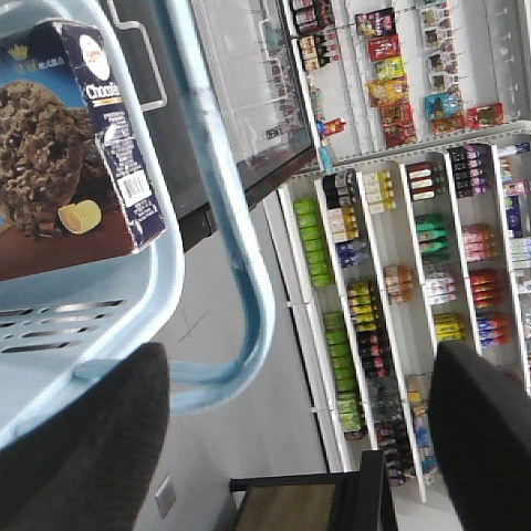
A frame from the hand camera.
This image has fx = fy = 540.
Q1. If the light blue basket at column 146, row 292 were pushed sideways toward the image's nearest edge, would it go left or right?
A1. left

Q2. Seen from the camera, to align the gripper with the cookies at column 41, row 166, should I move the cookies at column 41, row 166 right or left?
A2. right

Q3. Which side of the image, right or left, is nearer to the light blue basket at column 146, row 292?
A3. left

